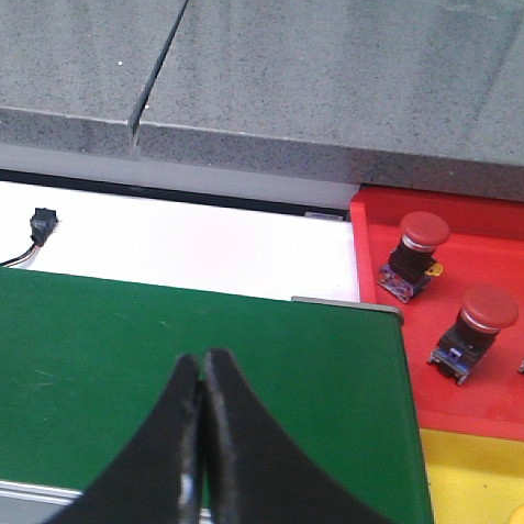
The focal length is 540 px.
jaw alignment to the yellow tray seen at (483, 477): 7.4 inches right, 8.0 inches down.
the yellow tray offset from the jaw tips along pointing direction: 7.7 inches.
